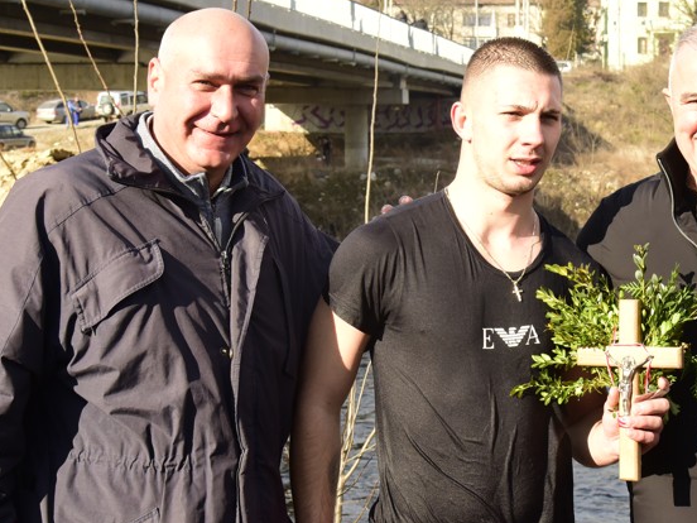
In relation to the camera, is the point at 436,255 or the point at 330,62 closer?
the point at 436,255

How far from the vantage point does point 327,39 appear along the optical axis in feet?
93.1

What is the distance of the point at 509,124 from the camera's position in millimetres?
3837

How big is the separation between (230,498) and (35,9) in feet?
66.2

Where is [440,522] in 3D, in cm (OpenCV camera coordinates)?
(27, 76, 384)

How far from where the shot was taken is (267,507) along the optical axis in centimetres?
372

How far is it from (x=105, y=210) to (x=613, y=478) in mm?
14344

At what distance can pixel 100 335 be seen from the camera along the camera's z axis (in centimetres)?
354

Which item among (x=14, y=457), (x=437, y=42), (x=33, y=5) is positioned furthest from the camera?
(x=437, y=42)

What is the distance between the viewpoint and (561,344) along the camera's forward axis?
3782 mm

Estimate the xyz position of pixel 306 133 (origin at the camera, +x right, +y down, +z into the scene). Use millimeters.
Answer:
(-1825, -5569, 56072)

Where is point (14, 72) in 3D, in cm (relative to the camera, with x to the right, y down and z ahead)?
(-859, -489, 3376)

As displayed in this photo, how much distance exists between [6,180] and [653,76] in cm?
3552

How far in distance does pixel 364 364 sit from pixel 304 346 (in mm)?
14827

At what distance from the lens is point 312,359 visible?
3962 millimetres

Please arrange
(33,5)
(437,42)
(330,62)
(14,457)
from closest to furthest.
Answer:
(14,457)
(33,5)
(330,62)
(437,42)

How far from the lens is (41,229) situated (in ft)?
11.6

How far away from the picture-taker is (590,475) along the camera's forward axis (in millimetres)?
17041

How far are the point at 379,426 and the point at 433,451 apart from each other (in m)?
0.24

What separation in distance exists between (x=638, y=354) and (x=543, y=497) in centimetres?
56

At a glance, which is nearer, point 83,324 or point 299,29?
point 83,324

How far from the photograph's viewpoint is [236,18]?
3.85 metres
